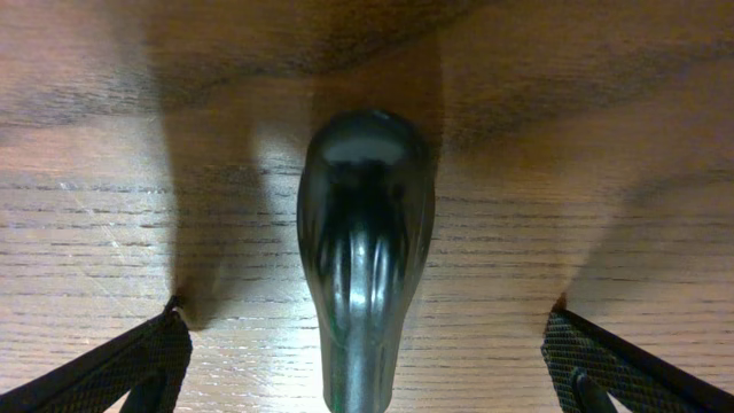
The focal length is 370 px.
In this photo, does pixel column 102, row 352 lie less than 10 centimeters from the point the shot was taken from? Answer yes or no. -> Yes
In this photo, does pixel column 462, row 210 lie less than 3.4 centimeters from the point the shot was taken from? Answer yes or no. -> No
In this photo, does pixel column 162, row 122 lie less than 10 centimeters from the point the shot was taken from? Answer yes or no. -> Yes
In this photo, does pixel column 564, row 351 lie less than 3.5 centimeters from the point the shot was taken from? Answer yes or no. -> No
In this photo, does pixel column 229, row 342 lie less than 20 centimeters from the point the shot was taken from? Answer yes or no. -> Yes
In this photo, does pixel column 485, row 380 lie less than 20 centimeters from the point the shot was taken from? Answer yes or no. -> Yes
